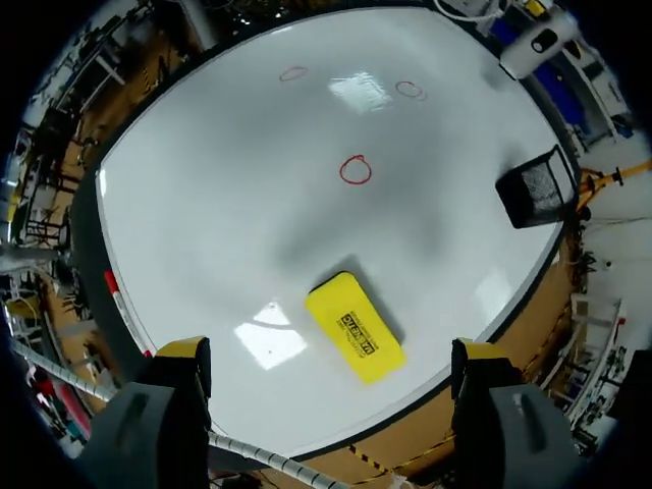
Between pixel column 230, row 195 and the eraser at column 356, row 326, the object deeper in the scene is pixel column 230, row 195.
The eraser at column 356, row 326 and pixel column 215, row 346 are 15.7cm apart.
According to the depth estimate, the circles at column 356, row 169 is 21.0cm from the camera.
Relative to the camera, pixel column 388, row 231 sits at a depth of 20.9cm.
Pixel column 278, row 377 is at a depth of 19.8cm.
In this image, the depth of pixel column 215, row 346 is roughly 19.6cm.
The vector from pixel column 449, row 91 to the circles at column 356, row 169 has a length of 22.0cm.
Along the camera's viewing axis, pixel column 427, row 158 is 21.4cm out.
